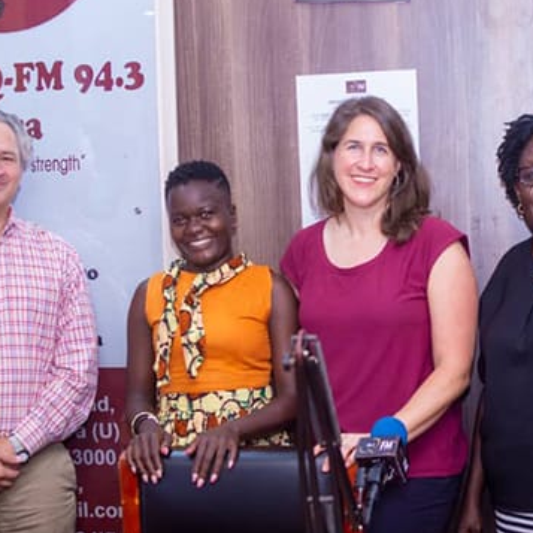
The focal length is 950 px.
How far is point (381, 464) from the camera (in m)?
1.519
